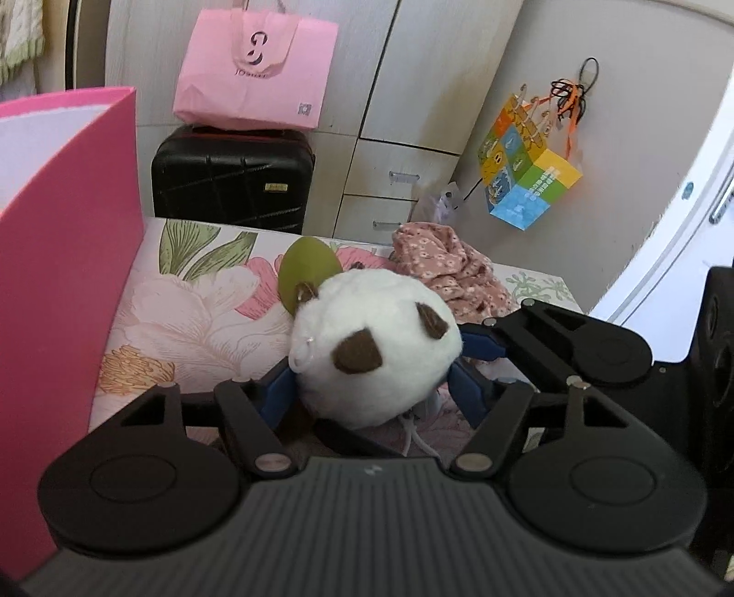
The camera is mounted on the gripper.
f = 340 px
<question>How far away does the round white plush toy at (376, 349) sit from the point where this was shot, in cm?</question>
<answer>12.5cm.</answer>
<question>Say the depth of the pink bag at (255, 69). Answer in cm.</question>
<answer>57.2cm.</answer>
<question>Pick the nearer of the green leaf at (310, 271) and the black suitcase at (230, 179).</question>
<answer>The green leaf.</answer>
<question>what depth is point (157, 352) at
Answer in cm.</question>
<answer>15.7cm.</answer>
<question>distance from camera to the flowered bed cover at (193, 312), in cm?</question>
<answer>18.3cm.</answer>
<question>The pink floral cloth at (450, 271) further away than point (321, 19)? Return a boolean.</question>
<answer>False</answer>
